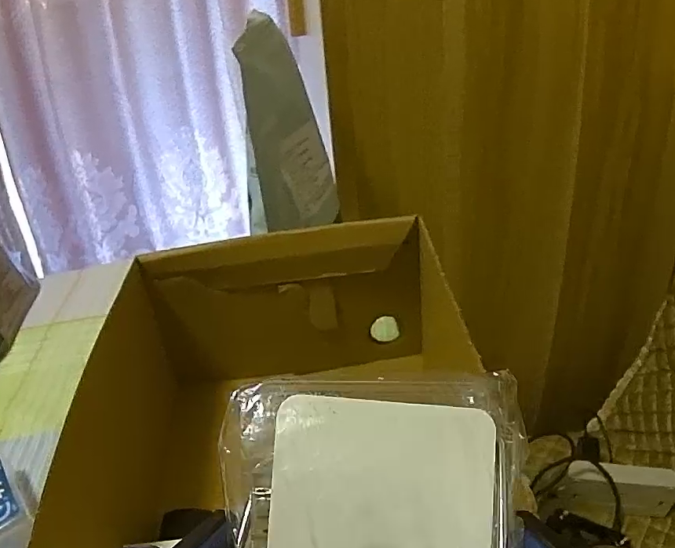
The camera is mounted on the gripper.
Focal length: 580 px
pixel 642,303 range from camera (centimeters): 83.1
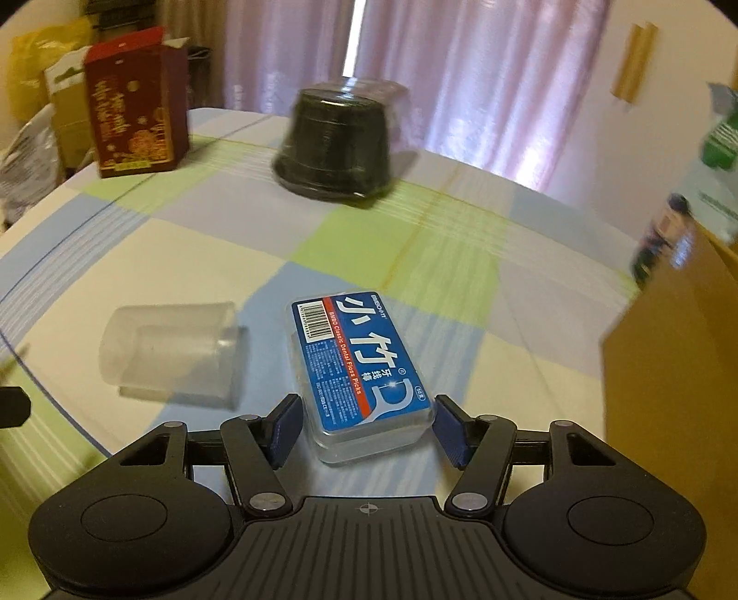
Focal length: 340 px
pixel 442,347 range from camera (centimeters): 21.0
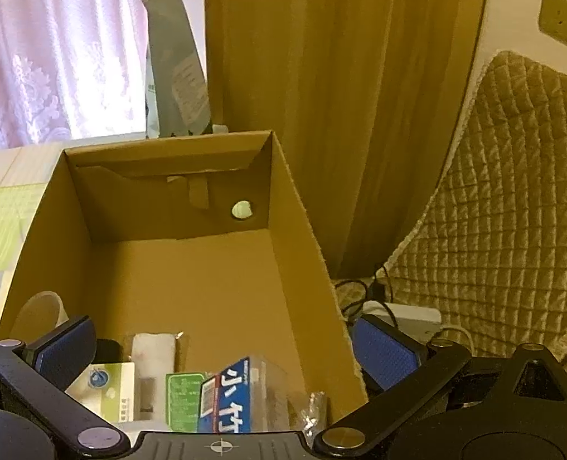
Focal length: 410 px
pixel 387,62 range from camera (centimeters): 66.6
